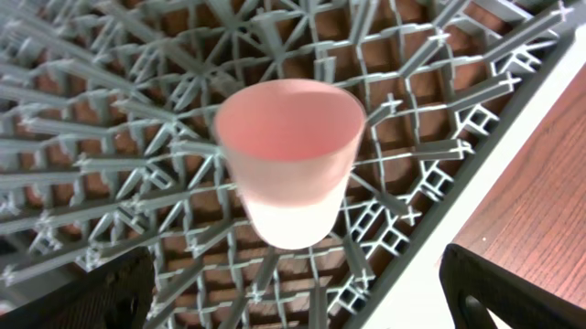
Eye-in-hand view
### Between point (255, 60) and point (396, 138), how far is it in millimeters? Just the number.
153

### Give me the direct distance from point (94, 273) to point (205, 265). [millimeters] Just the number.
234

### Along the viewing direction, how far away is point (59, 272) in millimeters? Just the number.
304

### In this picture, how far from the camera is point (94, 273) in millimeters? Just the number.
73

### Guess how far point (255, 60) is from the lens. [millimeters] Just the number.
279

